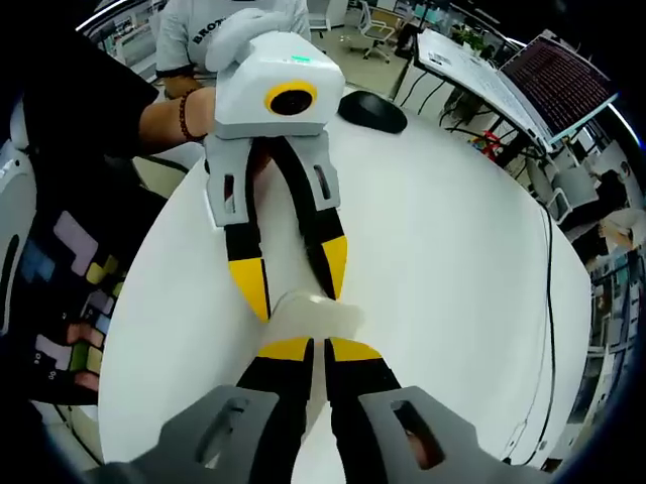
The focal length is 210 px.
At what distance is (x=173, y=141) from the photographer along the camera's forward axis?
200 millimetres

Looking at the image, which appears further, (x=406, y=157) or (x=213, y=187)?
(x=406, y=157)

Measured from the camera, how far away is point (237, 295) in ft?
0.53

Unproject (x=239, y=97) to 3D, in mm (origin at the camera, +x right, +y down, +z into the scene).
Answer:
(-42, -75, 86)

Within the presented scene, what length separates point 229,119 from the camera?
0.10 m

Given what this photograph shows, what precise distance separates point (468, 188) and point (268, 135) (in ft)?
0.88

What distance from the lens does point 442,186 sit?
0.23 m

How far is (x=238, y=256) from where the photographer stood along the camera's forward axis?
12.3cm

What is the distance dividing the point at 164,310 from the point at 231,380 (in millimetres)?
85

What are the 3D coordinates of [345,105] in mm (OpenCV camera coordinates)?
(34, -185, 245)

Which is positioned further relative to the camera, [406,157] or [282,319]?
[406,157]

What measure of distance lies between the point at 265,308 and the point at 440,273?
0.545 ft

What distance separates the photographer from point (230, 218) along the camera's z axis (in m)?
0.12

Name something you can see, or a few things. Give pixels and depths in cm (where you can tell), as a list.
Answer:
- black mouse (371, 111): 23.6 cm
- monitor (560, 81)
- case (308, 315): 13.8 cm

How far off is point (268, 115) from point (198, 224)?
12.6 cm

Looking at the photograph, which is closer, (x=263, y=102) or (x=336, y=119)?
(x=263, y=102)

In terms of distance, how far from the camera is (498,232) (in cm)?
22.1

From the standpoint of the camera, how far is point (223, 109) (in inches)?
3.66
